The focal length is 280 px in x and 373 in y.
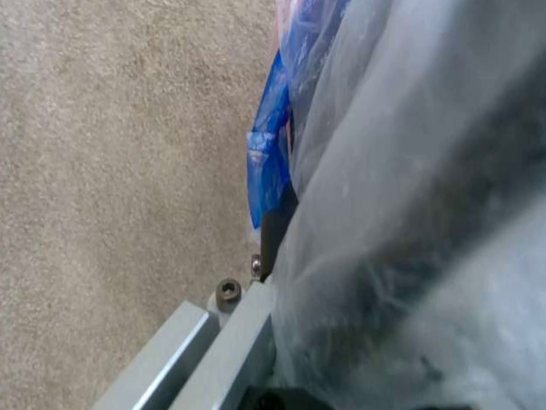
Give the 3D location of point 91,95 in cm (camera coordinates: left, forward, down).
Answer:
(16.4, 25.1, -7.4)

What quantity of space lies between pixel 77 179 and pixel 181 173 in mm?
89

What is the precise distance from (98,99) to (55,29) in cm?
5.4

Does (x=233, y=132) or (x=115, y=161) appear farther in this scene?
(x=233, y=132)

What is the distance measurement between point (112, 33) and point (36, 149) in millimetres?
101

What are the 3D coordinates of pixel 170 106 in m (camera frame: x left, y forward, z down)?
(0.101, 0.276, -0.073)

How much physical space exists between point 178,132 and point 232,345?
236 mm

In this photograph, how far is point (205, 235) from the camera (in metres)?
0.290

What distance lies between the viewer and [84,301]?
250mm

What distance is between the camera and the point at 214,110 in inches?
11.51

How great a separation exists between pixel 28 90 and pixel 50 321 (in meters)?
0.149

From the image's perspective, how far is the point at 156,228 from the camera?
10.72 inches

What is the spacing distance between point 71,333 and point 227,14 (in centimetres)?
27.5

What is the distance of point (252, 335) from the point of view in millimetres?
76

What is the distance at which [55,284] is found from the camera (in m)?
0.242

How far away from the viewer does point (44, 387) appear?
0.786ft

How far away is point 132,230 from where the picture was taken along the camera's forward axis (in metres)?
0.264

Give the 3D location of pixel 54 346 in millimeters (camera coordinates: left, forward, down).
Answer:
(190, 242, 92)

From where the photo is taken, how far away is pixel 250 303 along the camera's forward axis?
0.087m
